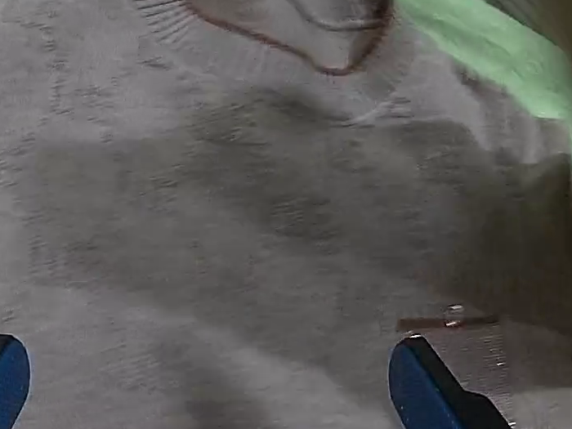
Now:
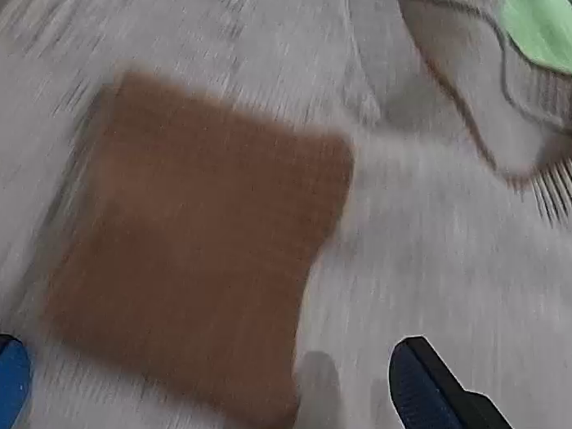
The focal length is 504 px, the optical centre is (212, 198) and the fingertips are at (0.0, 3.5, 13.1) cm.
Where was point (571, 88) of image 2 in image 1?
out of view
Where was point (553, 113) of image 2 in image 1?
[352, 18]
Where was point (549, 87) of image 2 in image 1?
[341, 0]
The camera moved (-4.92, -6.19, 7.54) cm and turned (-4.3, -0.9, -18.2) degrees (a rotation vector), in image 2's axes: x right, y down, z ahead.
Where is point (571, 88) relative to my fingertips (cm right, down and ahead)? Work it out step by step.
Match in image 1: out of view, so can't triangulate
Estimated depth ≈ 19.6 cm
Right of the camera ≈ 17.5 cm
Down from the camera ≈ -5.4 cm
Offset = (right, down, depth) - fingertips = (17.5, -5.4, 19.6) - (0.0, 3.5, 13.1) = (17.5, -8.9, 6.5) cm
Would closing now pinch that exact spot? no
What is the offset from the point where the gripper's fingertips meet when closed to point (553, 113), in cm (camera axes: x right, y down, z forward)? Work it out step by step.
Match in image 1: (352, 18)
Lens distortion: too large to triangulate
Estimated depth ≈ 19.8 cm
Right of the camera ≈ 16.3 cm
Down from the camera ≈ -4.1 cm
Offset = (right, down, depth) - fingertips = (16.3, -4.1, 19.8) - (0.0, 3.5, 13.1) = (16.3, -7.6, 6.7) cm
Would closing now pinch that exact spot? no
